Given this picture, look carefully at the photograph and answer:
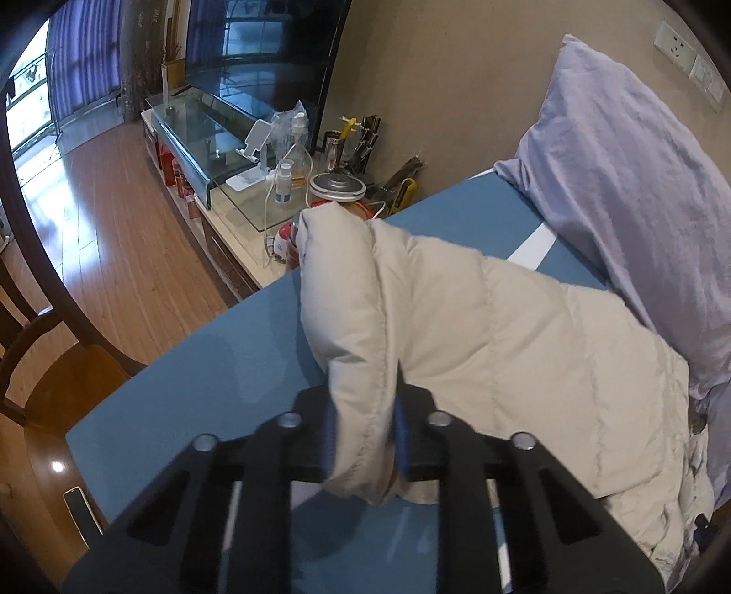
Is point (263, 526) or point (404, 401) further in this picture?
point (404, 401)

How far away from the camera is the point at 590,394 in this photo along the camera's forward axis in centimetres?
14.0

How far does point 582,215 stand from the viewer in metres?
0.270

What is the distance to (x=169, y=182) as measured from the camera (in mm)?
1027

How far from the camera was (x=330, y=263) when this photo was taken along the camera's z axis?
0.116 meters

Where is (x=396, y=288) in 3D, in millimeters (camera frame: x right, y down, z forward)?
(15, -5, 127)

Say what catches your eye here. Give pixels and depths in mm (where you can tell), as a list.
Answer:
- bed (219, 366): 126 mm
- glass TV stand (206, 133)
- jar (336, 188): 639 mm
- wooden chair (50, 366)

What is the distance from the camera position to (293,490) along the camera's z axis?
10.2cm

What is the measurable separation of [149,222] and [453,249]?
1.484 metres

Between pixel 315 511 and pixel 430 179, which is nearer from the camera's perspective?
pixel 315 511

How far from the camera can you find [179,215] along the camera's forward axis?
112.2 centimetres

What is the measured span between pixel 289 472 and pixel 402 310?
83 millimetres

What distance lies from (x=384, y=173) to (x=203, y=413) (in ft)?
2.427

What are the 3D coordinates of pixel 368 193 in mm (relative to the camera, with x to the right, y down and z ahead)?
(11, -273, 694)

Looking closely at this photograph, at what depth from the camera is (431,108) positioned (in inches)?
20.89

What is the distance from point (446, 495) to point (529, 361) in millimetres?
123

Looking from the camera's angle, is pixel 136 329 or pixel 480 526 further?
pixel 136 329

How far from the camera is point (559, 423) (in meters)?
0.124
